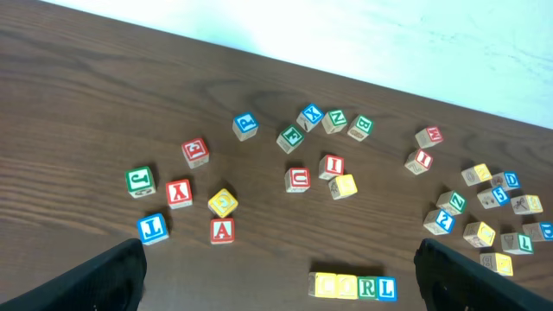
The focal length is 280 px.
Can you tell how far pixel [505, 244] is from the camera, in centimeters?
49.2 centimeters
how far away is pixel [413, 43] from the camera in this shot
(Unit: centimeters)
47.1 centimeters
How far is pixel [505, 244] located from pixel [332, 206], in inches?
12.9 inches
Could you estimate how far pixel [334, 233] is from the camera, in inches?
17.2 inches
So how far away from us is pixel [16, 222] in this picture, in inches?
13.6 inches
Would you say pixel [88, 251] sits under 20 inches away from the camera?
Yes
